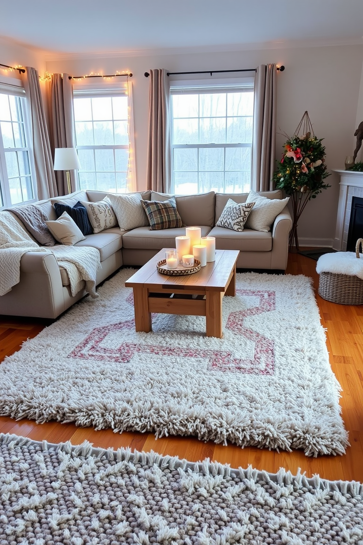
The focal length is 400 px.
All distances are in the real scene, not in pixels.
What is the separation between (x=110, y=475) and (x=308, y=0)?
152 inches

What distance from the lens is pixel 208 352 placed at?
8.55 feet

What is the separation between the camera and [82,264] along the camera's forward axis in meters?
3.33

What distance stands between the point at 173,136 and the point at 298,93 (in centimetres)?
165

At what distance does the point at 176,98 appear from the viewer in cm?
525

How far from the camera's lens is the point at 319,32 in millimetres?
4387

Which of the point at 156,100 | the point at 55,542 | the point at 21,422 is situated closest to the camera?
the point at 55,542

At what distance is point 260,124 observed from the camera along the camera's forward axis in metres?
4.99

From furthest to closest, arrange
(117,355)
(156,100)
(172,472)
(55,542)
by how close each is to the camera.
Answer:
(156,100) → (117,355) → (172,472) → (55,542)

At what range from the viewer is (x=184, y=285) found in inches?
106

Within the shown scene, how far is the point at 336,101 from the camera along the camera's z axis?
4898mm

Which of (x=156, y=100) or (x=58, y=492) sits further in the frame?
(x=156, y=100)

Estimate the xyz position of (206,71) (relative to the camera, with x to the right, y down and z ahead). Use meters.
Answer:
(0.32, -2.51, 5.01)

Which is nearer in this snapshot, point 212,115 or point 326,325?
point 326,325

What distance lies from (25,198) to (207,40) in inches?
116

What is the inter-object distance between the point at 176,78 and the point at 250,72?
93cm

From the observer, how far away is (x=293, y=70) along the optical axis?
488 cm

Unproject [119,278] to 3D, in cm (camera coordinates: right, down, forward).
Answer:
(-65, 6, 420)

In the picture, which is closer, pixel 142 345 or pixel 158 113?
pixel 142 345

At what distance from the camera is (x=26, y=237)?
3527 mm

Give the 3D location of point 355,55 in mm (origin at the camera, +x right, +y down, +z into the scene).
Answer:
(2044, -2557, 4723)

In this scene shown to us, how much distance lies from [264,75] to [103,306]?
3444 millimetres

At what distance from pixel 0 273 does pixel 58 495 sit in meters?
1.80
